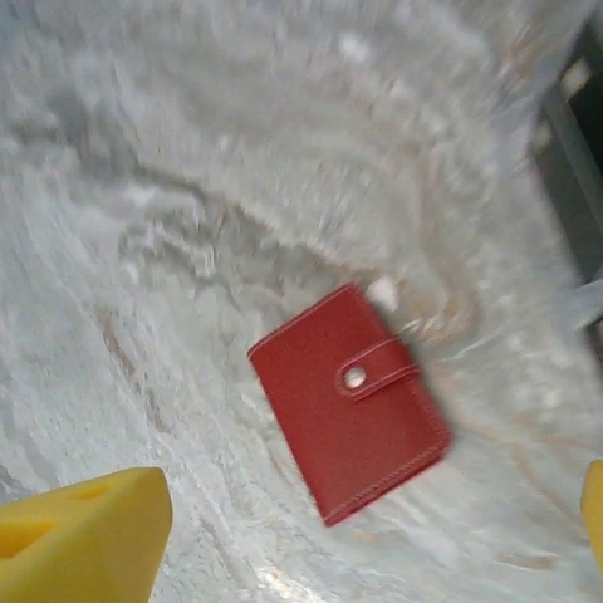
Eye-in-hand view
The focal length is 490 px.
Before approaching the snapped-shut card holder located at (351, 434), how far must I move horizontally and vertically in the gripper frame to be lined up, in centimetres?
left 1.1 cm and down 9.2 cm

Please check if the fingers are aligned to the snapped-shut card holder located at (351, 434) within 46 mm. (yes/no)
no

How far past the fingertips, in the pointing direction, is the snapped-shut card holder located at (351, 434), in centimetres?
roughly 12.4 cm

